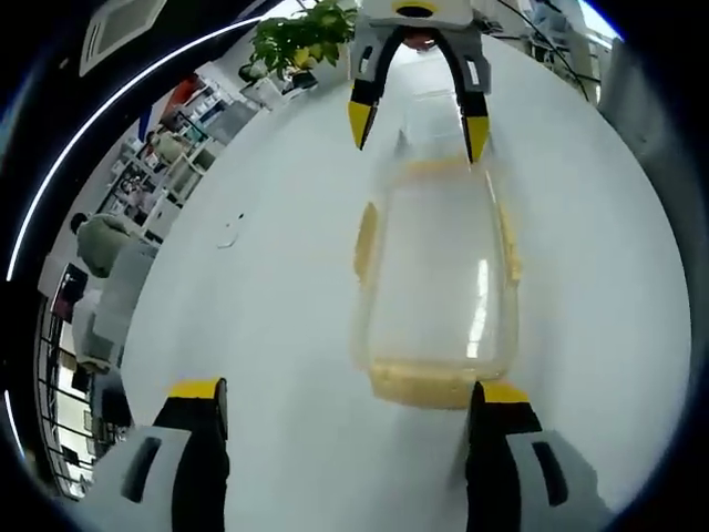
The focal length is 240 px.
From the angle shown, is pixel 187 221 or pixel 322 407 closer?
pixel 322 407

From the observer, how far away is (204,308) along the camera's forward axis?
0.289 metres

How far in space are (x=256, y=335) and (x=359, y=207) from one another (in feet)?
0.536

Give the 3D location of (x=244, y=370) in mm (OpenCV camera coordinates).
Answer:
(-106, 96, 203)

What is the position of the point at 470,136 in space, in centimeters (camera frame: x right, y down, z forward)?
(9.9, -11.4, 15.2)

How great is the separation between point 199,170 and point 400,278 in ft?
10.599

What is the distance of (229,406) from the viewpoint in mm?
191

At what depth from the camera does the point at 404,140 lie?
249mm

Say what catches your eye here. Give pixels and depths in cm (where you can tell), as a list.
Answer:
- container (439,288): 15.5 cm
- plant (298,39)
- white table (277,333): 20.4 cm

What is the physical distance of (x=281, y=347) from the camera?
194 mm

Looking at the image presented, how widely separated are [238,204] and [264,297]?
244 mm

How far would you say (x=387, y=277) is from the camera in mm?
178

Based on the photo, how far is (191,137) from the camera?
277.1 cm

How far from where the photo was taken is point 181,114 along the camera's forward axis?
2404 mm

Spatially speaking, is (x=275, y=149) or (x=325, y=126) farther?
(x=275, y=149)

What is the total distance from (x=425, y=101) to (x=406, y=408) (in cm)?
39.3

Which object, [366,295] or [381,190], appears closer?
[366,295]

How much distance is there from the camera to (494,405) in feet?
0.240
